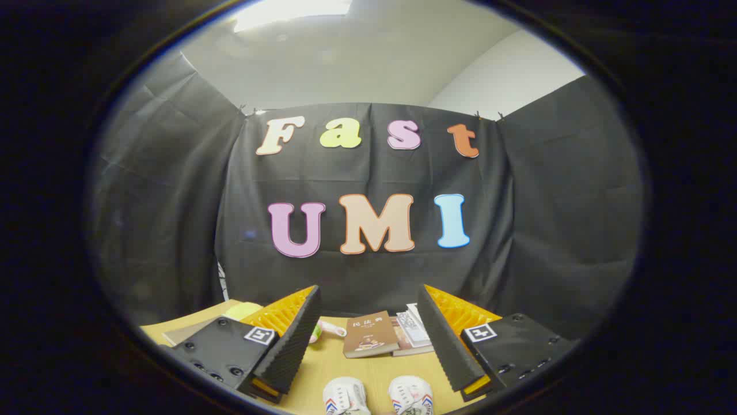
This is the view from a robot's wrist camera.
Depth reading at the surface at (329, 316)?
=> 82.6 cm
what depth is the brown book at (371, 334) at
=> 49.3 cm
From where the camera sits, does the surface at (315, 127) lie nearer than the surface at (236, 228)? (Y/N)
=> N
Give the depth of the surface at (305, 236) relative to the camera.
=> 92.3 cm
Give the depth of the surface at (361, 118) relative to the camera.
=> 107.8 cm
Estimate the camera's range to the surface at (329, 106).
=> 109.9 cm
